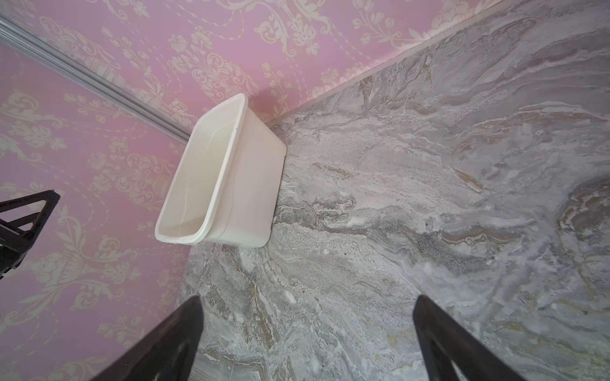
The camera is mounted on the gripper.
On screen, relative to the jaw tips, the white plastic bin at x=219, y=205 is higher.
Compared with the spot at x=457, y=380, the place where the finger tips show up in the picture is higher.
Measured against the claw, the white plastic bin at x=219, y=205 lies left.
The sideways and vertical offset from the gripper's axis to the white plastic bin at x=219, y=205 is 0.167 m to the left and 0.124 m down.
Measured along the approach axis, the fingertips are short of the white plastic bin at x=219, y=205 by 0.286 m.
